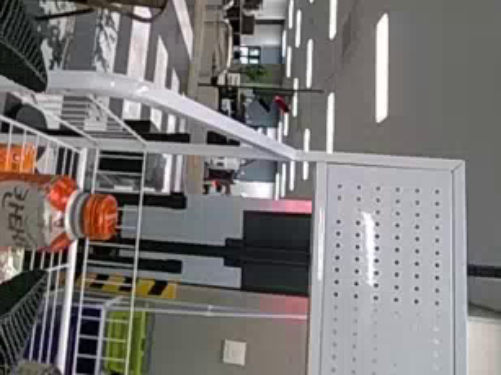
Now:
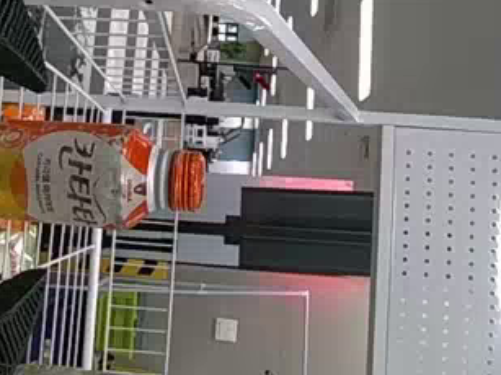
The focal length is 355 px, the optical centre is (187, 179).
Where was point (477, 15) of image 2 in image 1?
[489, 37]
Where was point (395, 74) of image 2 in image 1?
[412, 95]
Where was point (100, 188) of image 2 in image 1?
[29, 222]
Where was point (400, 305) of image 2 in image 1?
[332, 323]
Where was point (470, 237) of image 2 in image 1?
[395, 262]
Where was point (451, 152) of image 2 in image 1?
[378, 186]
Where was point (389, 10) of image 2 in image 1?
[404, 33]
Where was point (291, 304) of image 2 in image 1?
[298, 328]
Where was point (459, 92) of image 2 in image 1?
[474, 113]
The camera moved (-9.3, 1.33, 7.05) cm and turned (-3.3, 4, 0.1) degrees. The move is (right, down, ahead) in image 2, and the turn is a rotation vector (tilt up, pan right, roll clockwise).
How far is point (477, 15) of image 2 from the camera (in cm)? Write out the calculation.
Match in image 1: (489, 37)
Lens distortion: small
With the camera's turn undone = (489, 37) rotated by (3.3, -4, -0.1) degrees = (455, 21)
Disparity in x = 455 - 477 = -22 px
Pixels from centre = 455 - 187 = 268 px
Depth = (focal length × move right - pixels from centre × move ahead) / disparity = (355 × (-9.3) - 268 × 7.05) / (-22) = (-3301.5 - 1889.4) / (-22) = -5190.9 / (-22) = 235.9 cm
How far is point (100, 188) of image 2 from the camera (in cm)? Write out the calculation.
Match in image 1: (29, 222)
Lens distortion: small
With the camera's turn undone = (29, 222) rotated by (3.3, -4, -0.1) degrees = (-1, 203)
Disparity in x = -1 - 100 = -101 px
Pixels from centre = -1 - 187 = -188 px
Depth = (focal length × move right - pixels from centre × move ahead) / disparity = (355 × (-9.3) - (-188) × 7.05) / (-101) = (-3301.5 - (-1325.4)) / (-101) = -1976.1 / (-101) = 19.6 cm
